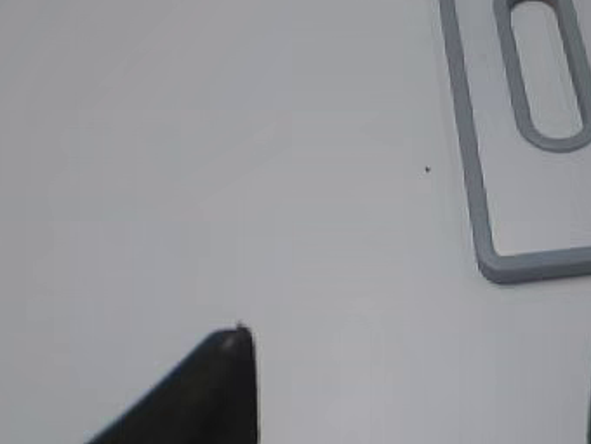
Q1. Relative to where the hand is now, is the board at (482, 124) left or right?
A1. Right

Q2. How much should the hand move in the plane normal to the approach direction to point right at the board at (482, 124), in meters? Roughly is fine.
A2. Right 0.03 meters / down 0.05 meters

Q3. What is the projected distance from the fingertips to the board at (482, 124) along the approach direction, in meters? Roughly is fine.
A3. About 0.29 meters

